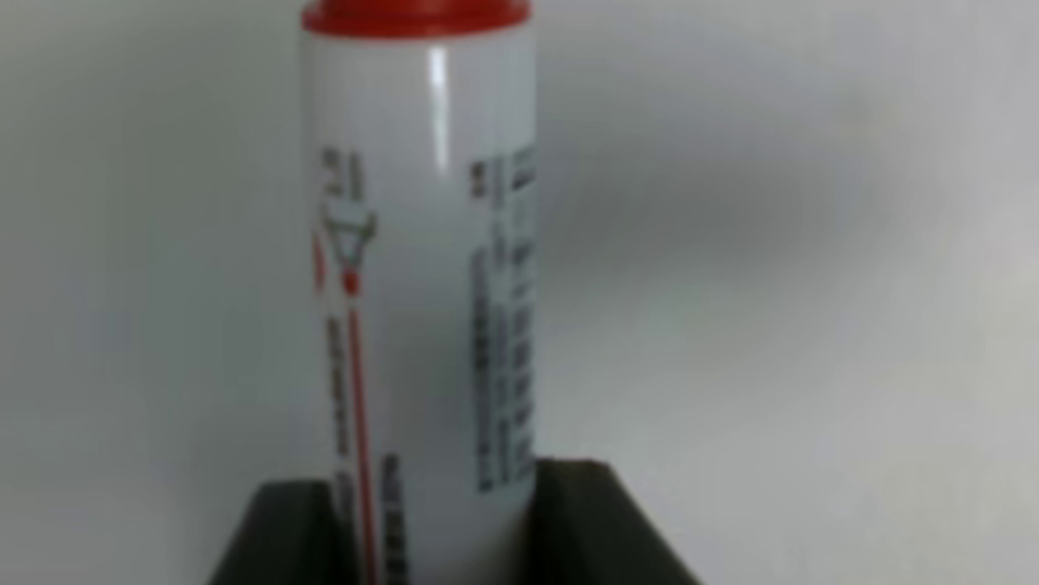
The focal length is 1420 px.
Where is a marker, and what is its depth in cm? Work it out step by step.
Location: (420, 76)
Opposite edges: (328, 365), (530, 365)
Size in pixels = 530 − 328 = 202 px
Physical size ≈ 1.4 cm
Distance from the camera = focal length × physical size ÷ size in pixels = 1420 × 1.4 ÷ 202 = 9.8 cm
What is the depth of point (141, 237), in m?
0.152
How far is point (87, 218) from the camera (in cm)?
15.2
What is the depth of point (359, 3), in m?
0.091
